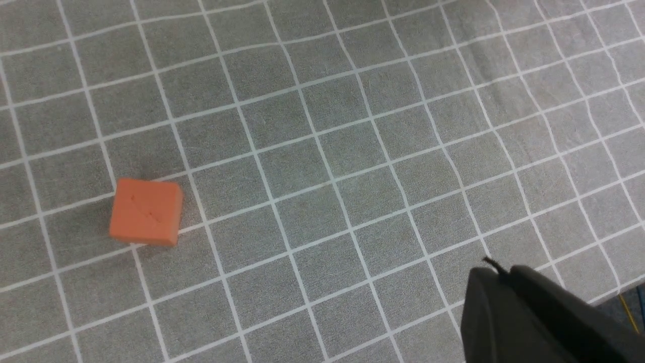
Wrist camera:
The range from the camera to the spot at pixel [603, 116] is 40.4 cm.
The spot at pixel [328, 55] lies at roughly 36.2 cm from the camera.
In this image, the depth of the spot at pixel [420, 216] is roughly 34.7 cm.
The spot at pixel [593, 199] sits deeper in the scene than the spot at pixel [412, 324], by 5.6 cm.
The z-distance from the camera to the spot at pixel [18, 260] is 28.5 cm.
